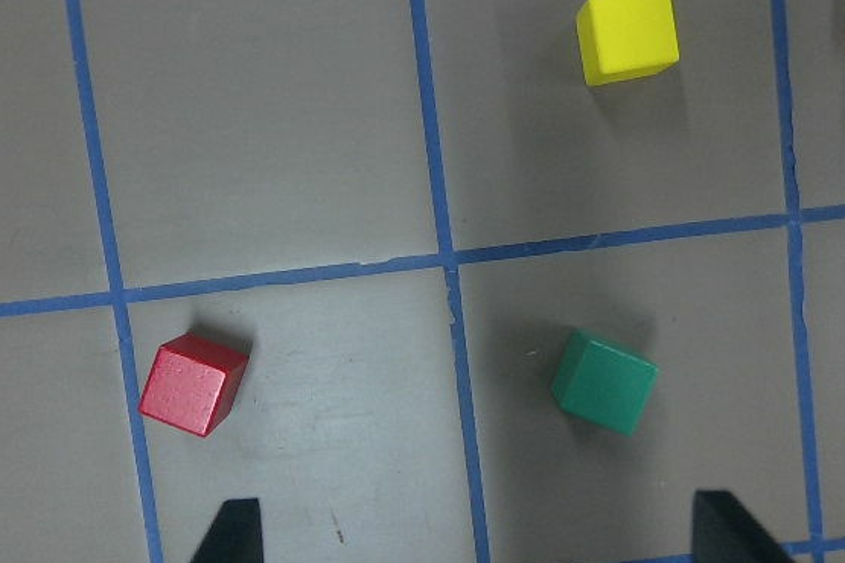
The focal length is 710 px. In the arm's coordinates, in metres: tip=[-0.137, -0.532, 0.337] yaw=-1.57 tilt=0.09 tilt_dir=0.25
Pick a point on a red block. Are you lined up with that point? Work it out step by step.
Red block: pixel (194, 376)
Where the gripper would land: (449, 324)
Offset right in the picture ≈ -0.166 m
Offset up in the picture ≈ -0.024 m
Picture right, in the arm's axes = (cos(yaw), sin(yaw)) = (cos(-1.57), sin(-1.57)) = (0.001, -1.000)
Picture up, in the arm's axes = (-sin(yaw), cos(yaw)) = (1.000, 0.001)
Move = offset right × picture right + offset up × picture up = -0.166 × (0.001, -1.000) + (-0.024) × (1.000, 0.001) = (-0.024, 0.166) m
New position = tip + move = (-0.137, -0.532) + (-0.024, 0.166) = (-0.161, -0.366) m
Length of the move = √((-0.024)² + 0.166²) = 0.168 m
Lined up (within 0.02 m)? 0.168 ≥ 0.02, so no
